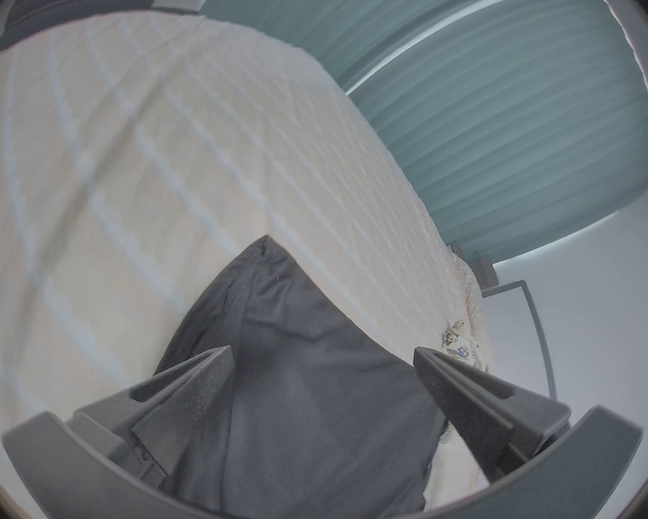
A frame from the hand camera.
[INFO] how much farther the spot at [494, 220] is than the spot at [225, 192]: 41.0 inches
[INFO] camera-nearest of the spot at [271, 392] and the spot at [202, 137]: the spot at [271, 392]
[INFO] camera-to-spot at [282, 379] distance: 7.1 inches
